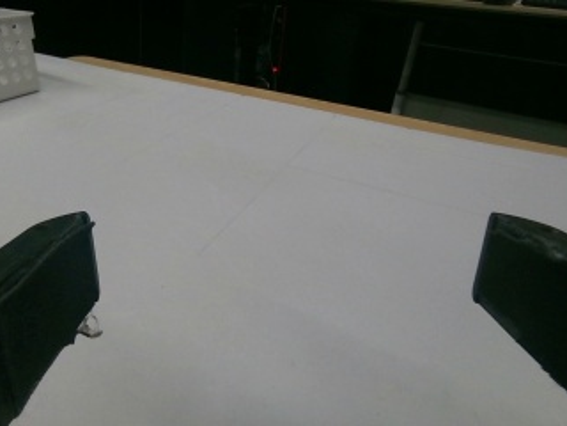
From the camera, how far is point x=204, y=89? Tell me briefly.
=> That's 48.6 centimeters.
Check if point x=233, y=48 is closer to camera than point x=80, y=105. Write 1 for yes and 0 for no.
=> 0
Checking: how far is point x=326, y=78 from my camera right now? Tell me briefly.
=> Somewhere near 175.4 centimeters.
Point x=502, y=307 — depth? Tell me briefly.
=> About 8.4 centimeters from the camera.
